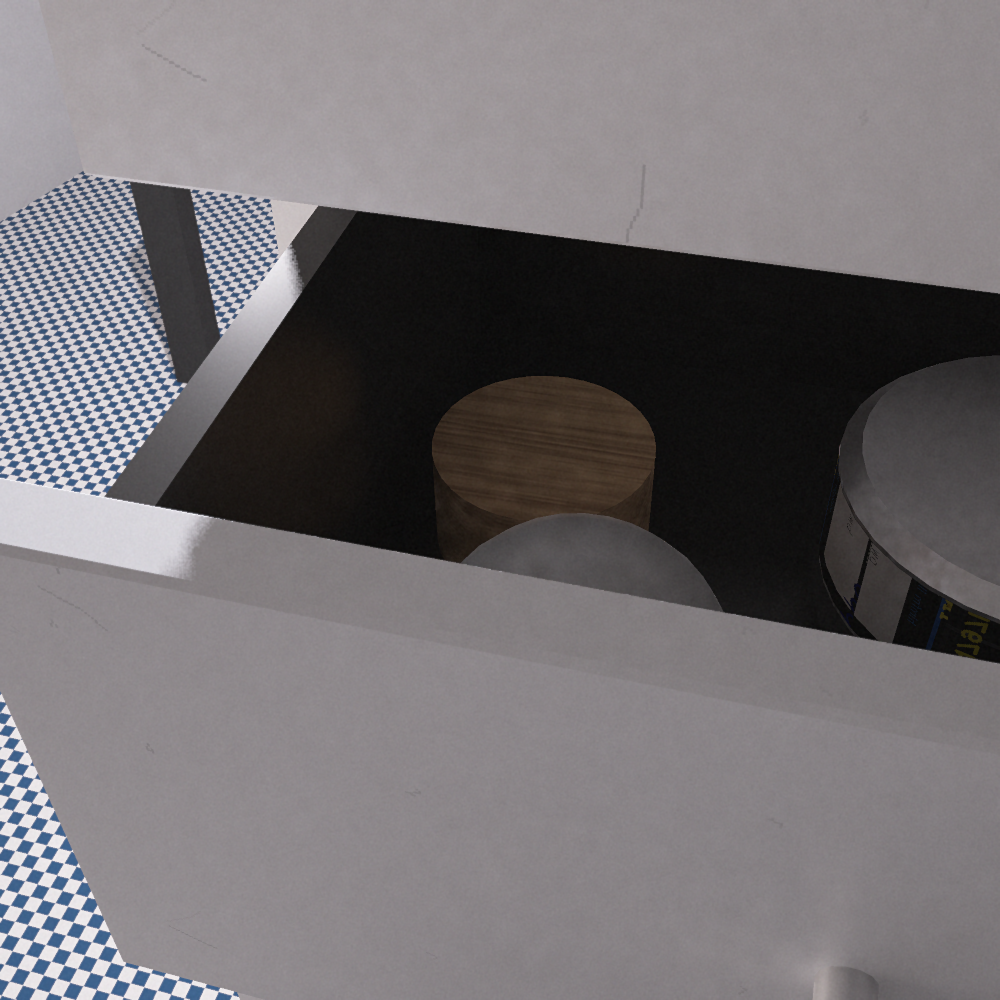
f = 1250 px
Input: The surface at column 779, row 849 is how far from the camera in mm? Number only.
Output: 144
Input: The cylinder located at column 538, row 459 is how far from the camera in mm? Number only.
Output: 271
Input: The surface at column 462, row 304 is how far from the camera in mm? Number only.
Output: 325
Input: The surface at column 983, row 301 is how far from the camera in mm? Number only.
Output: 303
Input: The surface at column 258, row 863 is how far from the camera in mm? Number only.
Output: 180
